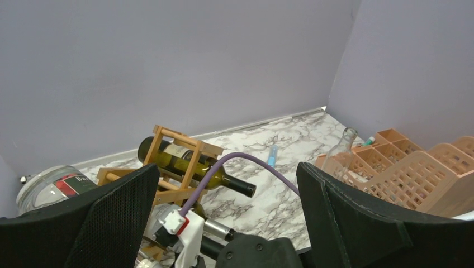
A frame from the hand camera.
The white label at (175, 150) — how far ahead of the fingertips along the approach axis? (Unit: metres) 0.258
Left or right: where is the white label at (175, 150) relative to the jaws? left
